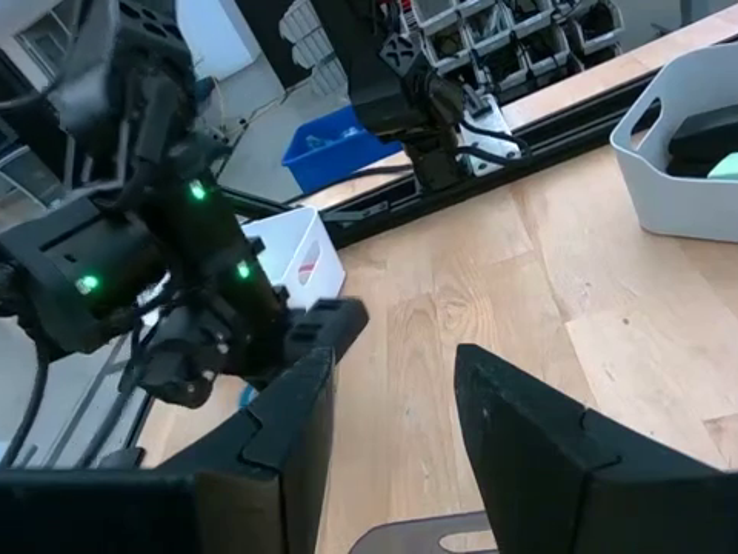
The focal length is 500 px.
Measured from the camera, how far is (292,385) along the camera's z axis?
0.083 m

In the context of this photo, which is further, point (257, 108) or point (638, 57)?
point (257, 108)

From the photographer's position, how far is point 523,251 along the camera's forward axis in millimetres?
446

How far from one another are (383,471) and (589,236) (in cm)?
25.4

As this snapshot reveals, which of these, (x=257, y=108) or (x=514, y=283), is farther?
(x=257, y=108)

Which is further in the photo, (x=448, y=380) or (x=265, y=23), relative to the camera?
(x=265, y=23)

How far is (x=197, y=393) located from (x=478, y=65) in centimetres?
197.8

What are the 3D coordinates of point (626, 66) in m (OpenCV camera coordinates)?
(0.300, -0.246, 0.597)

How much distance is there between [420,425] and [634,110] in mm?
285

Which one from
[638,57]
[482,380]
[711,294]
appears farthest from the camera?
[638,57]

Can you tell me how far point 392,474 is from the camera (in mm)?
337

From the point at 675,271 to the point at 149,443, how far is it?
1.570 feet

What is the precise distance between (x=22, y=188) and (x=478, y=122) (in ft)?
11.429

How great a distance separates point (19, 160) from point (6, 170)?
112mm

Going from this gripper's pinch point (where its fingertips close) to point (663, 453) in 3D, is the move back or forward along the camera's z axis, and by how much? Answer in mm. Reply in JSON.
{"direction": "back", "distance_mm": 47}

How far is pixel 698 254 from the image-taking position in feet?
1.183

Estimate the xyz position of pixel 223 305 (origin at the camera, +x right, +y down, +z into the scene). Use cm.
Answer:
(-8.8, 1.7, 29.7)

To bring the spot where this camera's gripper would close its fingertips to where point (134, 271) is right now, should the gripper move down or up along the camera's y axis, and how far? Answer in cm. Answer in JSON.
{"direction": "up", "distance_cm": 2.2}

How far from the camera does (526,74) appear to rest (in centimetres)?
196.9

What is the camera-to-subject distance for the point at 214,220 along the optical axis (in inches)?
11.47

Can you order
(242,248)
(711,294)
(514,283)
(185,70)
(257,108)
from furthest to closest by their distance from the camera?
(257,108), (514,283), (711,294), (242,248), (185,70)

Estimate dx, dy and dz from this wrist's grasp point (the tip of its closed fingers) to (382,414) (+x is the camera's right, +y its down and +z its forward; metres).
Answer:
(0.004, 0.085, 0.271)

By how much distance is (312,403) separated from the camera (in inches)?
2.98

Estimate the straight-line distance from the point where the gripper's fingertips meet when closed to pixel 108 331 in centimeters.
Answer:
19.0

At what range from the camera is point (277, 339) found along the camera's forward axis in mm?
316

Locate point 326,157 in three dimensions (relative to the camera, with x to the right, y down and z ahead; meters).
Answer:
(-0.194, -0.536, 2.249)

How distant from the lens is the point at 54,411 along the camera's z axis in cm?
231.3
